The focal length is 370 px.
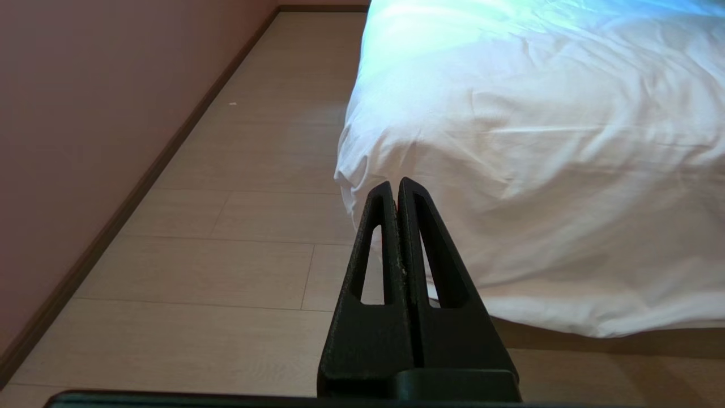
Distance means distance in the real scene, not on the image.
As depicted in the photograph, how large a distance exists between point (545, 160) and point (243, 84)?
1.525 m

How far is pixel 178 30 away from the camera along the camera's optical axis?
1318 mm

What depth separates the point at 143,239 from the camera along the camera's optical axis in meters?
1.002

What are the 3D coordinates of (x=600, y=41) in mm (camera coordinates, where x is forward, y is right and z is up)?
(454, 296, 210)

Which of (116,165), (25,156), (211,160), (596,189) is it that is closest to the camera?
(596,189)

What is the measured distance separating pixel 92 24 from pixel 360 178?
3.254 ft

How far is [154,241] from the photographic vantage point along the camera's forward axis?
99.7cm

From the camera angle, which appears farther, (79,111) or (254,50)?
(254,50)

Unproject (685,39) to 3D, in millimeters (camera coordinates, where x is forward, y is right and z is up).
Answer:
(457, 405, 213)

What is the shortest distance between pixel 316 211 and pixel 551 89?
762 millimetres

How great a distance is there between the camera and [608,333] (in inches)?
18.76

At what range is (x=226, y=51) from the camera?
1.685 meters

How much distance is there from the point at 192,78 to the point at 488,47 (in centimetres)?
129.9

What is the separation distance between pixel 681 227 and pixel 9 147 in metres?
1.148

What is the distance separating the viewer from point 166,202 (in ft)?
3.623

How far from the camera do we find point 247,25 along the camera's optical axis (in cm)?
190.4

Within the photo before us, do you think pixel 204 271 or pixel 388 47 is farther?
pixel 204 271

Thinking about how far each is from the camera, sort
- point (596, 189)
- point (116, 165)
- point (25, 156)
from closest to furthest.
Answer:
point (596, 189)
point (25, 156)
point (116, 165)

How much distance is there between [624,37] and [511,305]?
37.3 cm

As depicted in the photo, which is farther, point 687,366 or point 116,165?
point 116,165

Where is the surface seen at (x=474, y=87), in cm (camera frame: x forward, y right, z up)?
(39.7, 12.0, 13.2)

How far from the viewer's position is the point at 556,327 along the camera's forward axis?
0.482 m

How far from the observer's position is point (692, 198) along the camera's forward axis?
38.3 cm
